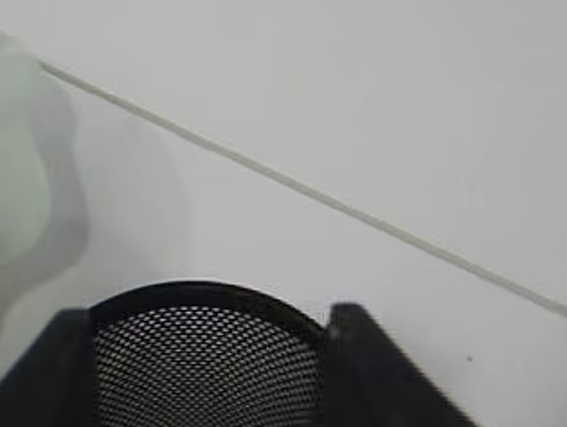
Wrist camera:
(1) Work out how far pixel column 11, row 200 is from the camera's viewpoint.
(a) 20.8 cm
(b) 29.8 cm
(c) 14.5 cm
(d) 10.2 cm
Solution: (b) 29.8 cm
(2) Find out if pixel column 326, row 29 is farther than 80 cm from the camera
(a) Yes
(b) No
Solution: (b) No
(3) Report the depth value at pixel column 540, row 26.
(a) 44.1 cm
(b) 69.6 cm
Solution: (a) 44.1 cm
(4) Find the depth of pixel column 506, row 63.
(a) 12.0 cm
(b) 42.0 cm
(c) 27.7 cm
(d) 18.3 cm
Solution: (b) 42.0 cm
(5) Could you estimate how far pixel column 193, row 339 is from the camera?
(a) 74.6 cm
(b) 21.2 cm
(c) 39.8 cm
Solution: (b) 21.2 cm
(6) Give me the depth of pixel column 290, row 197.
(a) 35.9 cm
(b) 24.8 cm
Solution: (a) 35.9 cm
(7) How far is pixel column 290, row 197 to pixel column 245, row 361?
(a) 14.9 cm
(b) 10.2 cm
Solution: (a) 14.9 cm
